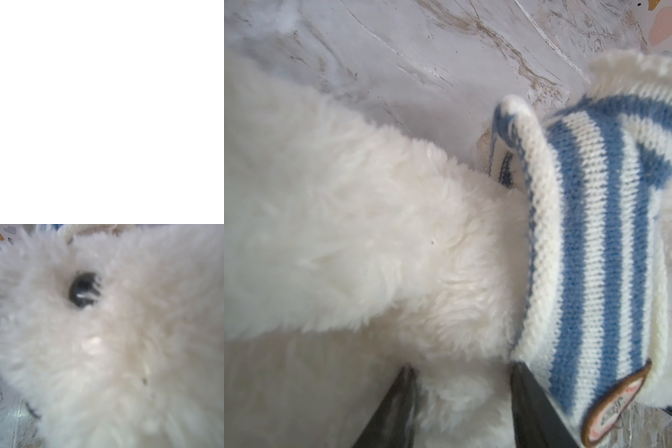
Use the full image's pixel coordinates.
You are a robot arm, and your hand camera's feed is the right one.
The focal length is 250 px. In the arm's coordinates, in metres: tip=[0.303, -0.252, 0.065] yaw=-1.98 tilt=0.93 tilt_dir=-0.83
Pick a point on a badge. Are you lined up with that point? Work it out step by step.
Badge: pixel (614, 403)
Going straight down, the gripper lands at: (461, 381)
Gap right in the picture ≈ 0.055 m
Gap up in the picture ≈ -0.010 m
Picture right, in the arm's axes = (cos(yaw), sin(yaw)) = (cos(-1.98), sin(-1.98)) = (-0.398, -0.917)
Picture up, in the arm's axes = (-sin(yaw), cos(yaw)) = (0.917, -0.398)
Move = gap right · picture right + gap up · picture up = 0.055 · (-0.398, -0.917) + (-0.010) · (0.917, -0.398) = (-0.031, -0.046) m
Goal = tip + move = (0.303, -0.252) + (-0.031, -0.046) = (0.272, -0.298) m
Length of the move = √((-0.031)² + (-0.046)²) = 0.055 m
Lined up (within 0.02 m)? 0.055 ≥ 0.02, so no
